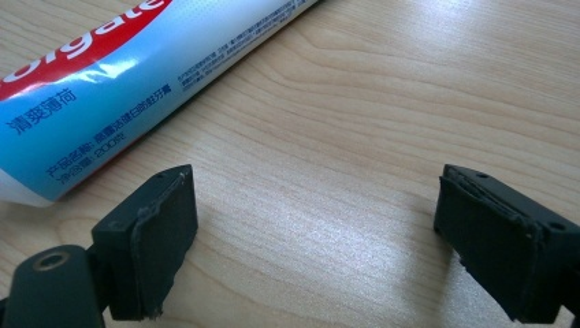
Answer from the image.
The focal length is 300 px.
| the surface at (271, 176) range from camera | 11.3 centimeters |
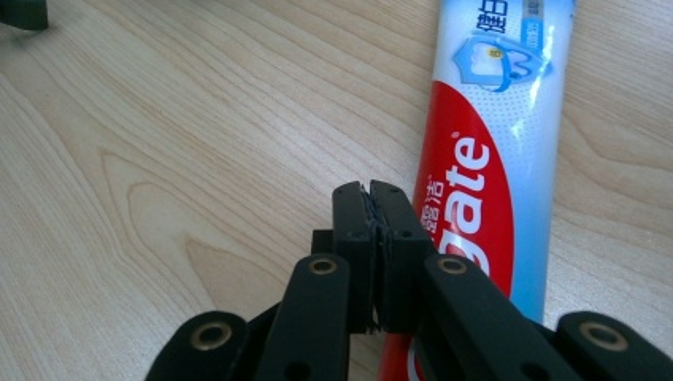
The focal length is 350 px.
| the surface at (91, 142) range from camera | 17.1 centimeters |
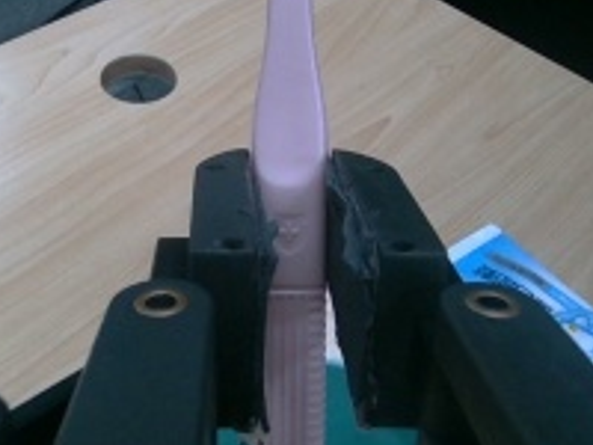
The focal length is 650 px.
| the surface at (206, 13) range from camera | 46.5 centimeters |
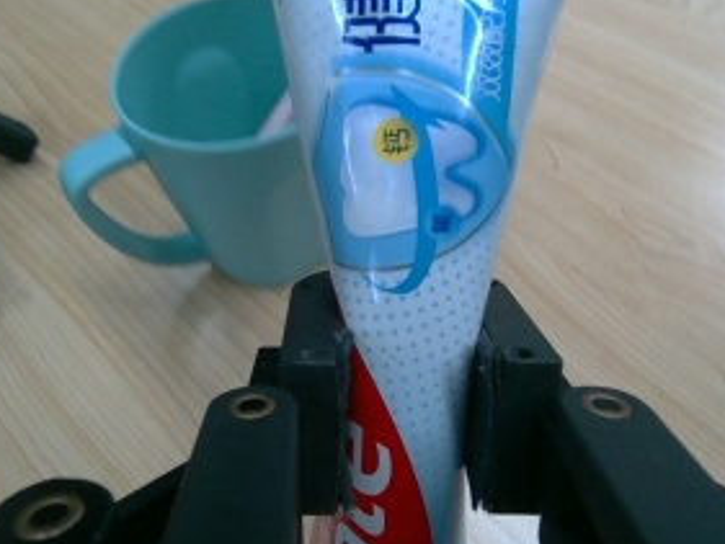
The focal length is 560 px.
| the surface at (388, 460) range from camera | 8.0 centimeters |
